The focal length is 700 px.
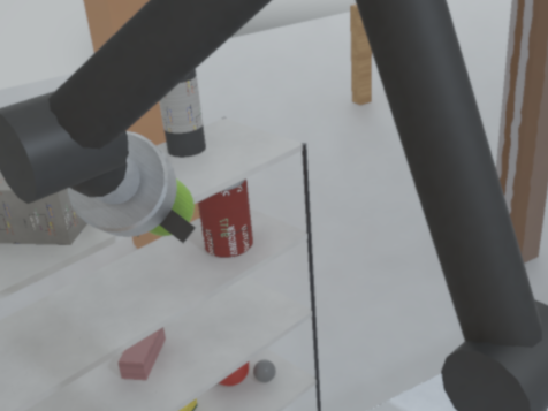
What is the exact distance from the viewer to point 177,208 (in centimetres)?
66.1

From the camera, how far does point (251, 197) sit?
266.5 cm

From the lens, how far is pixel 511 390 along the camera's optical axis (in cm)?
38.8

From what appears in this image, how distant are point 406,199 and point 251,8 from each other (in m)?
2.226

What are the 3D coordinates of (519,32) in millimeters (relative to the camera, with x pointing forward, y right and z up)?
(1815, 635, 446)

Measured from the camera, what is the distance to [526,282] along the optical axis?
1.316 feet

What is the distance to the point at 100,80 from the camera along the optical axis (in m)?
0.405

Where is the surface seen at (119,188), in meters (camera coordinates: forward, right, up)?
(0.518, -0.115, 0.013)

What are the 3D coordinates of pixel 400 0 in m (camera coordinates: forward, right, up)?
(0.363, 0.065, 0.106)

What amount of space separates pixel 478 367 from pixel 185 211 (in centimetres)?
34.7

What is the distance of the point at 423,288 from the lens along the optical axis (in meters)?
2.070

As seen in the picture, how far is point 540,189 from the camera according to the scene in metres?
2.032

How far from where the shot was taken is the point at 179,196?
2.174 ft

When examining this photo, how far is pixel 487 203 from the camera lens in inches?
15.09
